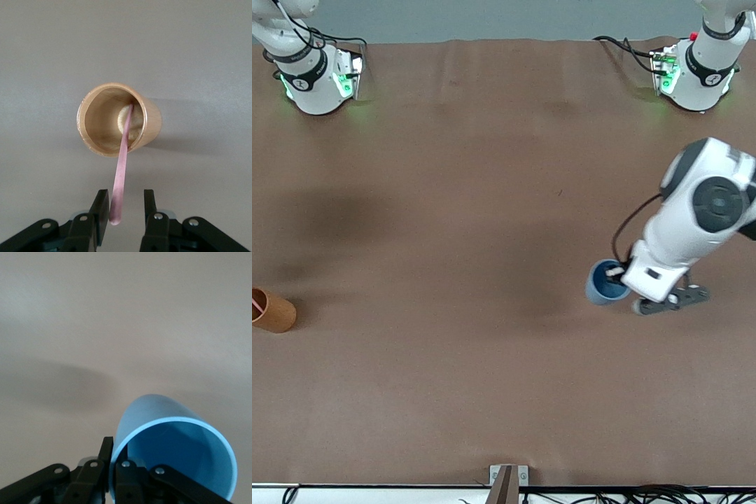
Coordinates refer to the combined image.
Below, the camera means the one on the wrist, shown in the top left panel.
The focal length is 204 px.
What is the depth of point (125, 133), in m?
0.268
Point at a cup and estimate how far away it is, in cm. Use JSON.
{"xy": [116, 126], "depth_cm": 35.3}
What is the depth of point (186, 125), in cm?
32.7
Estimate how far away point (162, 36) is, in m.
0.332
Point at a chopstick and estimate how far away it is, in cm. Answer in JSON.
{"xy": [119, 167], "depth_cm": 19.7}
